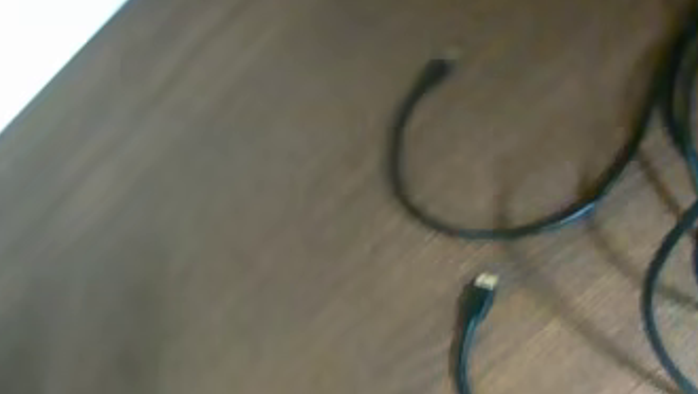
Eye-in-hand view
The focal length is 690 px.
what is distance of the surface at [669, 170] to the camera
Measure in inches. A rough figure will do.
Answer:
16 in
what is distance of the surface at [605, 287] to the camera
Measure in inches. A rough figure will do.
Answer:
16 in
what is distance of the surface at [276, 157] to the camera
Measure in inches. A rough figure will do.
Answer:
20 in
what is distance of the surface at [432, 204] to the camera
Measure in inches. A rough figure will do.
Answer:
18 in
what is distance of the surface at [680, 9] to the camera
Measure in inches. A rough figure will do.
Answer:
18 in
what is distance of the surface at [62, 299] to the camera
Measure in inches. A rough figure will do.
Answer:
20 in
